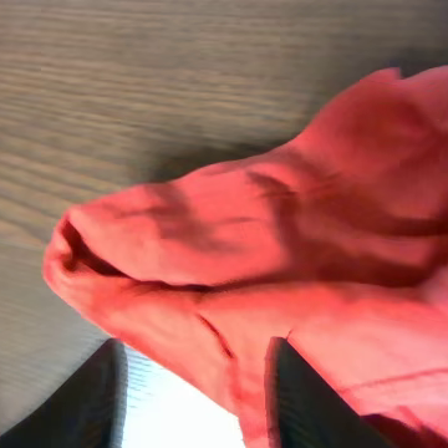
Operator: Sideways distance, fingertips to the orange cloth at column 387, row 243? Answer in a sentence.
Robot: For the fingers to line up with the orange cloth, the hand should shift 78 millimetres to the right.
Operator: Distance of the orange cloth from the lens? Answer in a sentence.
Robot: The range from the camera to the orange cloth is 166 millimetres.
